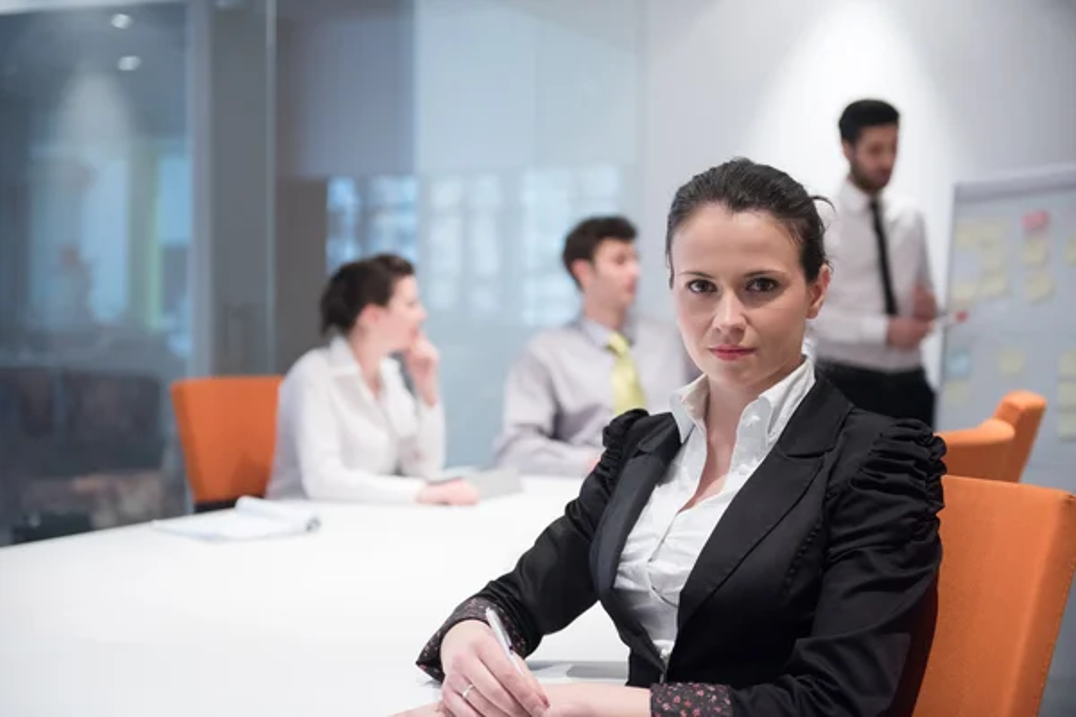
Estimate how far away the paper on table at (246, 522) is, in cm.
276.0
